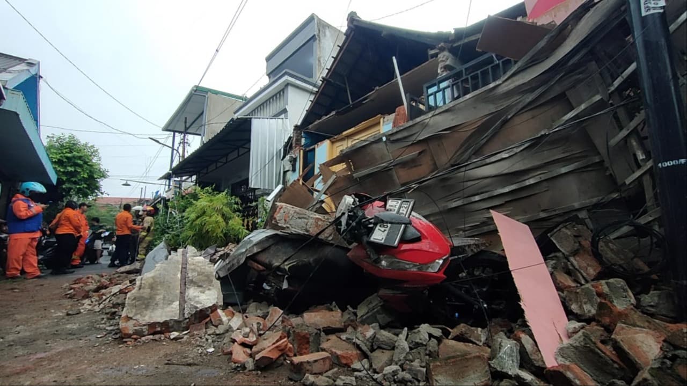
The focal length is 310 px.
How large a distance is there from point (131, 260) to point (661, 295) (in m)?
10.6

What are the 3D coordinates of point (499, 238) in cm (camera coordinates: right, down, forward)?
(179, 52, 361)

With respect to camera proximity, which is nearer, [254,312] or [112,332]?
[112,332]

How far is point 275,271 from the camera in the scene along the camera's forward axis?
147 inches

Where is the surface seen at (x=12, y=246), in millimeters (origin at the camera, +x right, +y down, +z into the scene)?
(-6217, 1008, 5906)

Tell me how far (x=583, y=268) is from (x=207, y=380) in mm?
3169

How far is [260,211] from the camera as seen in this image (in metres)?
8.36

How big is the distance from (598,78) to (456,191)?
1.76 meters

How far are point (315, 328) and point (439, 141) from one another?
2.72 m

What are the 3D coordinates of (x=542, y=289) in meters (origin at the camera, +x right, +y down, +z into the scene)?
(1.64, 0.79, 2.60)

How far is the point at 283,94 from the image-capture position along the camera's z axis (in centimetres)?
1157

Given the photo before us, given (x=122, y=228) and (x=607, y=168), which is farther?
(x=122, y=228)

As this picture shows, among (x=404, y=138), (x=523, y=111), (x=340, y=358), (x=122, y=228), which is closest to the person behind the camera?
(x=340, y=358)

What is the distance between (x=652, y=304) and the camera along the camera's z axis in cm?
230

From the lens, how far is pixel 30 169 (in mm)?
7863

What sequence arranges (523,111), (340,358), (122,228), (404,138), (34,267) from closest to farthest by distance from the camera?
(340,358) → (523,111) → (404,138) → (34,267) → (122,228)

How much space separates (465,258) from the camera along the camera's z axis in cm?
324

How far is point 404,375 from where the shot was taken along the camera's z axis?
2.03 metres

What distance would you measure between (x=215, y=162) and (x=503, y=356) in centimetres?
1443

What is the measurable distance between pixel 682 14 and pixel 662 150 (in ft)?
3.92

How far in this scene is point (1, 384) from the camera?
2.03m

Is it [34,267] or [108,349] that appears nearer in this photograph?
[108,349]

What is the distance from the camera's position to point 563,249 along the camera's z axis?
3.01 m
